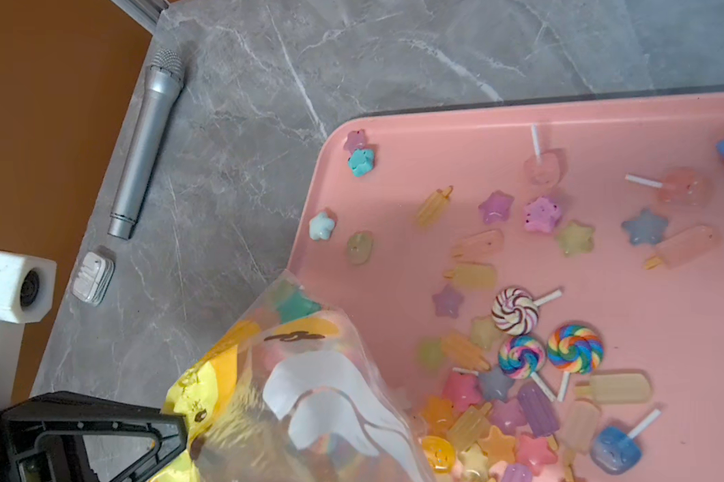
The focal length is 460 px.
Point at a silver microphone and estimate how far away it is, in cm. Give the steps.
Position in the image: (166, 66)
Edges: (124, 238), (170, 51)
Span in the image = sqrt((170 - 124)^2 + (238 - 51)^2) = 193 px
Real span ≈ 22.9 cm
Depth = focal length * real span / span in the image = 460 * 22.9 / 193 = 54.6 cm
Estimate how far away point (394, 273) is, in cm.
35.6
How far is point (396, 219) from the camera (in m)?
0.367
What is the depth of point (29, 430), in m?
0.216
